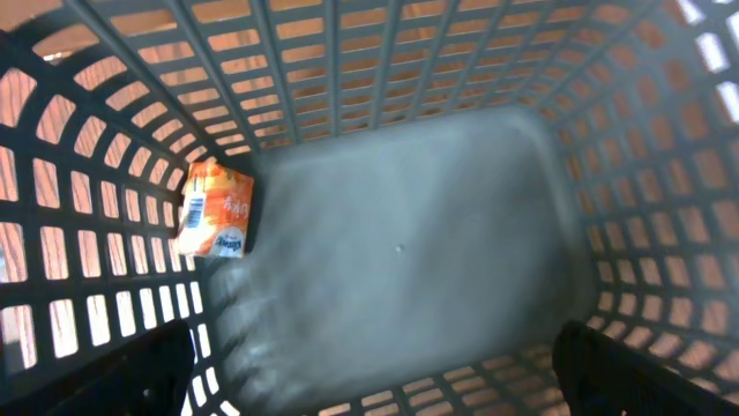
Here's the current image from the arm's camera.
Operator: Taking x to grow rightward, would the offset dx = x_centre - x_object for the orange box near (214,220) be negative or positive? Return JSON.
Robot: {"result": "positive"}
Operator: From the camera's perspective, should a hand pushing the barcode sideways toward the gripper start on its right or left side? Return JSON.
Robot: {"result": "left"}
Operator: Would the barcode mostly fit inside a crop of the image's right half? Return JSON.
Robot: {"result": "no"}
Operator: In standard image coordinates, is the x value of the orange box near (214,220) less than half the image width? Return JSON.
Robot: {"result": "yes"}
